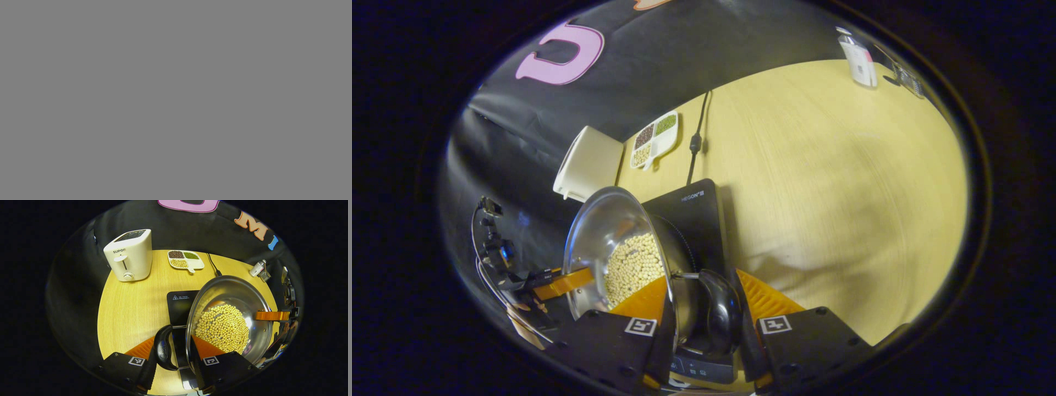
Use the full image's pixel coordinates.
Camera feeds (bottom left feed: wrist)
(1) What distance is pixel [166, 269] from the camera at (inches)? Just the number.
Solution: 10.8
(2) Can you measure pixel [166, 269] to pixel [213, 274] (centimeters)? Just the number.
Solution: 17.8
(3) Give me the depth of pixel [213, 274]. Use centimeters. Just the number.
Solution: 30.3
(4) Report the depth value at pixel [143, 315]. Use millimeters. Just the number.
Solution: 200
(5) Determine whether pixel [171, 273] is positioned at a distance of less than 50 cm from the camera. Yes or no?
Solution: yes
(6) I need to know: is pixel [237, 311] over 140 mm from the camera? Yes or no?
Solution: yes
